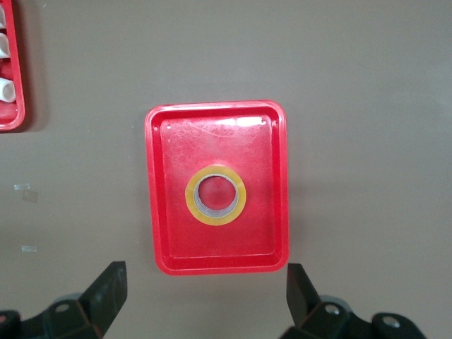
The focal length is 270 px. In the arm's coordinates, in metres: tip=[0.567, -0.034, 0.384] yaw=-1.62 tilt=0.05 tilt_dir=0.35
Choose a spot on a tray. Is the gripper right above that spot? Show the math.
Tray: at (177, 241)
Going straight down, the gripper lands at: (224, 186)
Error right in the picture: about -0.099 m
Error up in the picture: about -0.112 m
Picture right, in the arm's axes = (cos(yaw), sin(yaw)) = (cos(-1.62), sin(-1.62)) = (-0.049, -0.999)
Picture up, in the arm's axes = (-sin(yaw), cos(yaw)) = (0.999, -0.049)
Move = error right * picture right + error up * picture up = -0.099 * (-0.049, -0.999) + (-0.112) * (0.999, -0.049) = (-0.107, 0.104) m
Goal = tip + move = (0.567, -0.034) + (-0.107, 0.104) = (0.460, 0.070) m
Distance to move = sqrt((-0.107)^2 + 0.104^2) = 0.149 m
Lined up (within 0.02 m)? 0.149 >= 0.02, so no
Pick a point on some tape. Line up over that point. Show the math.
Tape: at (215, 219)
Going straight down, the gripper lands at: (224, 186)
Error right in the picture: about -0.015 m
Error up in the picture: about -0.055 m
Picture right, in the arm's axes = (cos(yaw), sin(yaw)) = (cos(-1.62), sin(-1.62)) = (-0.049, -0.999)
Picture up, in the arm's axes = (-sin(yaw), cos(yaw)) = (0.999, -0.049)
Move = error right * picture right + error up * picture up = -0.015 * (-0.049, -0.999) + (-0.055) * (0.999, -0.049) = (-0.054, 0.018) m
Goal = tip + move = (0.567, -0.034) + (-0.054, 0.018) = (0.513, -0.016) m
Distance to move = sqrt((-0.054)^2 + 0.018^2) = 0.057 m
Lined up to begin with (within 0.02 m)? 0.057 >= 0.02, so no
